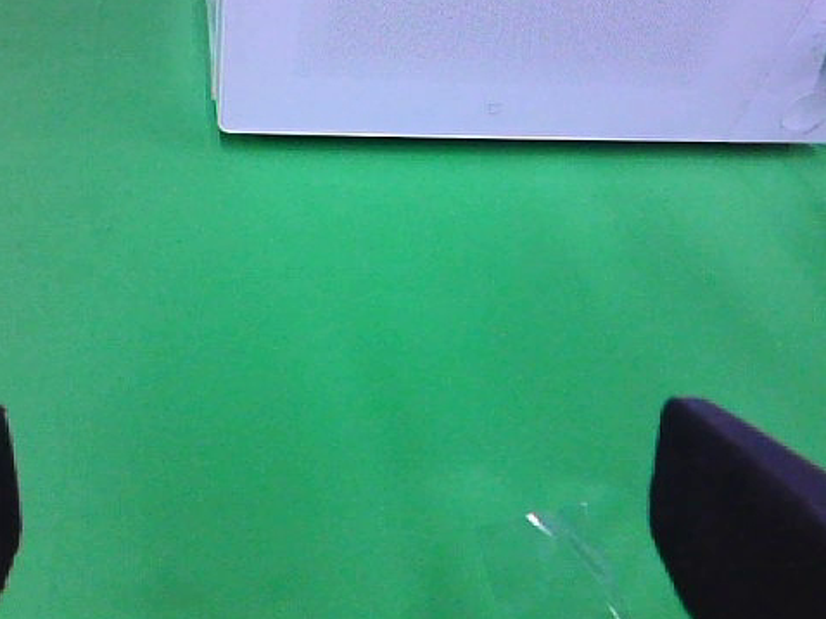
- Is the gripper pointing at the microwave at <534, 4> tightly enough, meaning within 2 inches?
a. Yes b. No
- b
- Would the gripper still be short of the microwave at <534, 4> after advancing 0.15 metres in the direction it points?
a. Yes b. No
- a
